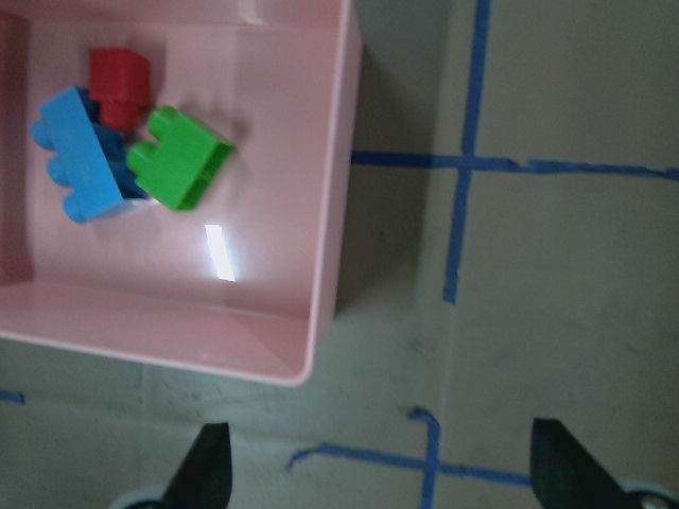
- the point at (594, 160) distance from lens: 338 mm
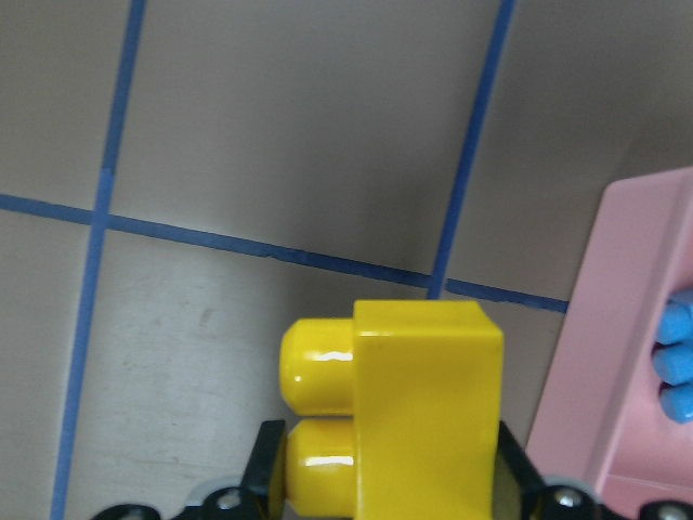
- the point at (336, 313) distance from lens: 367 mm
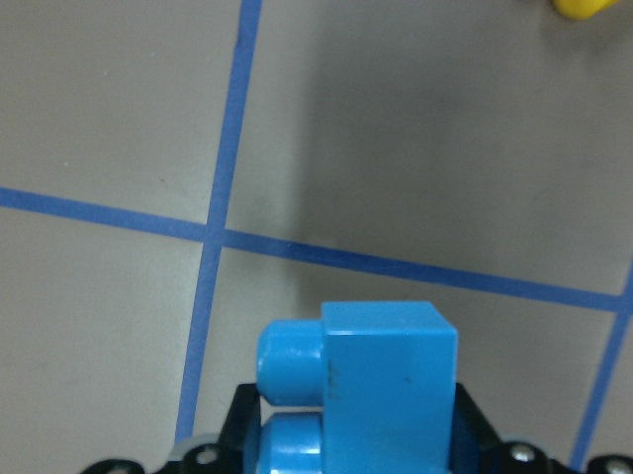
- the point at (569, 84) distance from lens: 243 mm
